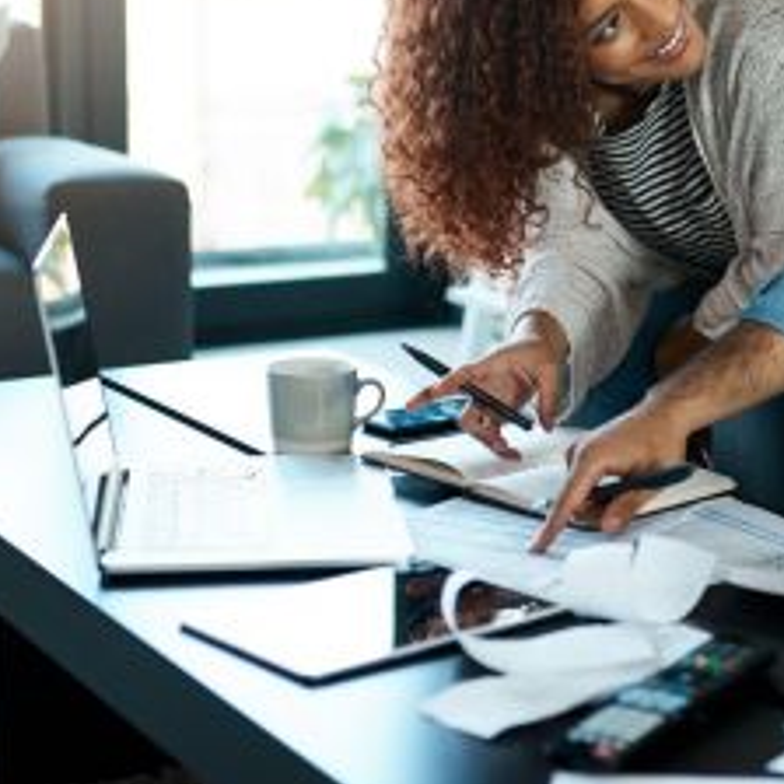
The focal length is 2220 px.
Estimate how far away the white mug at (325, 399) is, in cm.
193.0
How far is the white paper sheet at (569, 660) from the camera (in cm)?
134.0
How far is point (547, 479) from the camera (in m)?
1.786
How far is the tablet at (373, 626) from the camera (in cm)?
143.4
